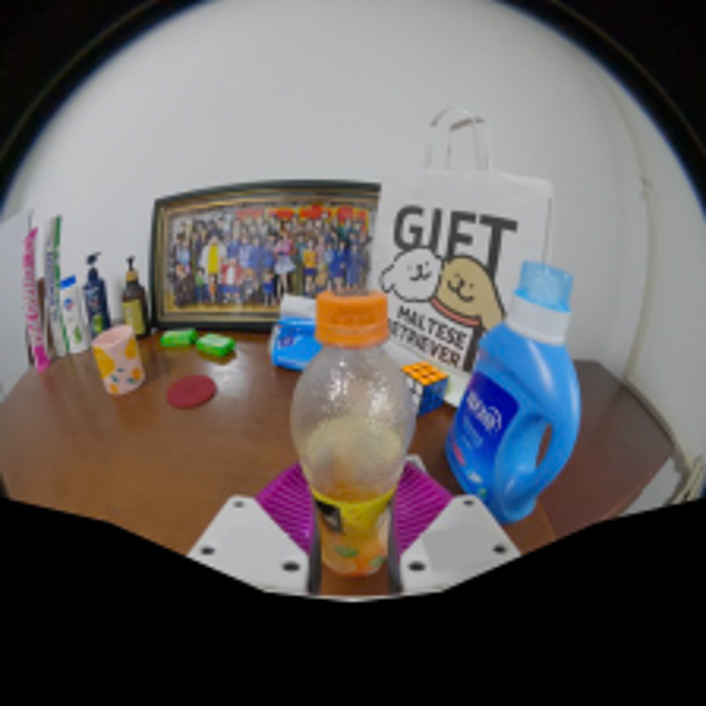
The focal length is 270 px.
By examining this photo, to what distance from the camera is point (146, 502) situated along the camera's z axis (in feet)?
0.615

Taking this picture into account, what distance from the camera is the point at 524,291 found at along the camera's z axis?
195mm

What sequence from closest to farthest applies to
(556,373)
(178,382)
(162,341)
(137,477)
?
(556,373) < (137,477) < (178,382) < (162,341)

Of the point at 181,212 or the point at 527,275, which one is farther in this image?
the point at 181,212

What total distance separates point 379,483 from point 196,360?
1.634 feet

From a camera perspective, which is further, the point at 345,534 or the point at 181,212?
the point at 181,212

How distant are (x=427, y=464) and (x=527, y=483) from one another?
126 mm

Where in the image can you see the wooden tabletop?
[127,458]

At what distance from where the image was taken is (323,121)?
0.497 meters

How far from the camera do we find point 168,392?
0.374 metres

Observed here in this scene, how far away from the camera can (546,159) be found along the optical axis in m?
0.507

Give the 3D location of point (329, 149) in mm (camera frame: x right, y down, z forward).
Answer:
(-62, -489, 533)

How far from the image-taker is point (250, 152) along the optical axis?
0.519m

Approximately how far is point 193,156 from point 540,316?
0.838 m

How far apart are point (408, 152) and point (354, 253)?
1.007 feet

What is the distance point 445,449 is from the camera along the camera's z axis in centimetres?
30.3

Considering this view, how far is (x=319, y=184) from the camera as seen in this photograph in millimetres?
516

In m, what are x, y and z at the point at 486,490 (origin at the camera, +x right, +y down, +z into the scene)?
(0.128, 0.134, 0.218)
